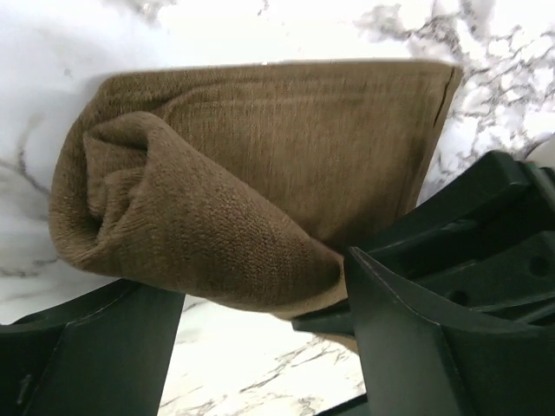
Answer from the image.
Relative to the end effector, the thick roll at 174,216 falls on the left.
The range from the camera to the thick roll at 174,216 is 97 mm.
